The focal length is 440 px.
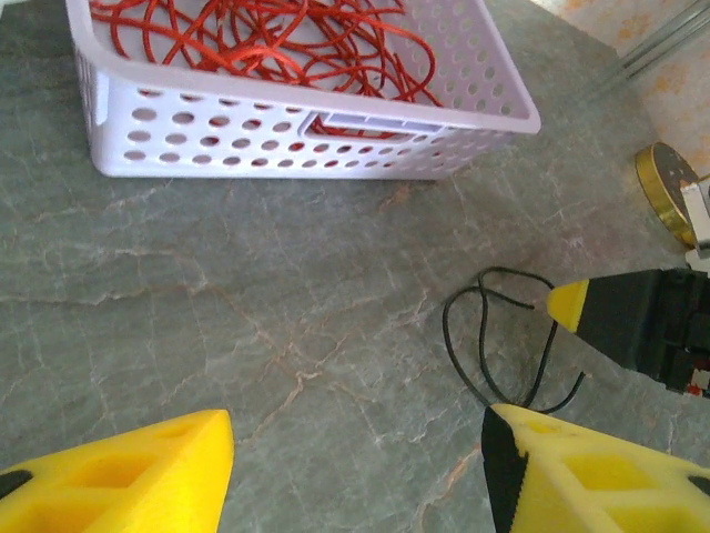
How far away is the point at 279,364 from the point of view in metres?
0.214

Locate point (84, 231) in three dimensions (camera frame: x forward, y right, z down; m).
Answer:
(0.191, -0.117, -0.016)

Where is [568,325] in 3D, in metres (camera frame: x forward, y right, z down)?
(0.271, 0.137, 0.036)

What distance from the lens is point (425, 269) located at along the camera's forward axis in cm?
29.1

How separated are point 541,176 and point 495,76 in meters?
0.162

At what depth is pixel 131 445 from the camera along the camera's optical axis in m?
0.074

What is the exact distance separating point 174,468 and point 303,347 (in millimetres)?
156

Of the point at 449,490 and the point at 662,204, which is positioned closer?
the point at 449,490

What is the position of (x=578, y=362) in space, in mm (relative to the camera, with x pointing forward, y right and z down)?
(340, 179, 74)

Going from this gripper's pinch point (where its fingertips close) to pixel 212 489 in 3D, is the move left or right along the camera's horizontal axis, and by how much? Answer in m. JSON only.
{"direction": "left", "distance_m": 0.028}

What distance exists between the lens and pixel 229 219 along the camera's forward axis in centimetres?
23.0

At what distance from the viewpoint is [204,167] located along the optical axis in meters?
0.215

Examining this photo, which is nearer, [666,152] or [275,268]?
[275,268]

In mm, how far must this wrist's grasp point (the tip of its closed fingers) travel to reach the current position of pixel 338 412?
133

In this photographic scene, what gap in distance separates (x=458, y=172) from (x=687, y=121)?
57.9cm

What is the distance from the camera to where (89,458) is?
71 millimetres

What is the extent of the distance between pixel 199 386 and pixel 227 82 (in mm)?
126

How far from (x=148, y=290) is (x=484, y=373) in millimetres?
206

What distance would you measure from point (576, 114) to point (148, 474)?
0.594 metres

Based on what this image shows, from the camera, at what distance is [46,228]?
0.602 ft

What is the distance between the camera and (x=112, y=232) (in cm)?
19.7

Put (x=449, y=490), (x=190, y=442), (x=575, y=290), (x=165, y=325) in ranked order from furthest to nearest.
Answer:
1. (x=575, y=290)
2. (x=449, y=490)
3. (x=165, y=325)
4. (x=190, y=442)

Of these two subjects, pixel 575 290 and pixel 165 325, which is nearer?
pixel 165 325

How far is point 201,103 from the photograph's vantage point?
16.6 cm

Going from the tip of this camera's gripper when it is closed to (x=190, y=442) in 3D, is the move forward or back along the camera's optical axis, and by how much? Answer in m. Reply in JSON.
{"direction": "back", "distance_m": 0.018}

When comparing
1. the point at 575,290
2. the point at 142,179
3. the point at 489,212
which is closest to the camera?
the point at 142,179

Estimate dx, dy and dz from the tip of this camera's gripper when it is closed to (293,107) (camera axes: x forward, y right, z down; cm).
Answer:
(7.9, -2.3, -9.8)
